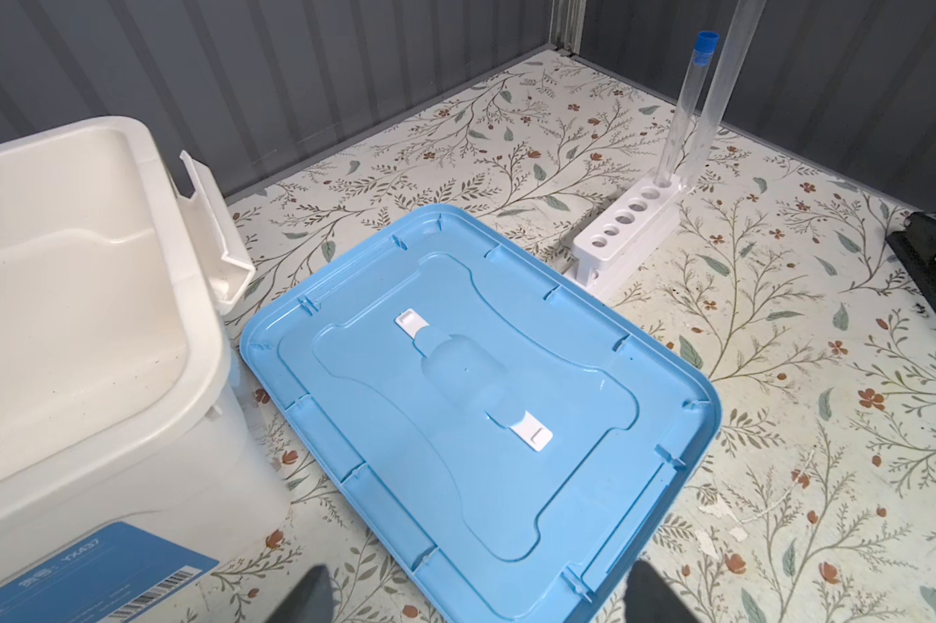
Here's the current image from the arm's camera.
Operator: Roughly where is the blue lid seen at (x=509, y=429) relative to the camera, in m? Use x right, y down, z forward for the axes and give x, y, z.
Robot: (0.024, 0.069, 0.337)
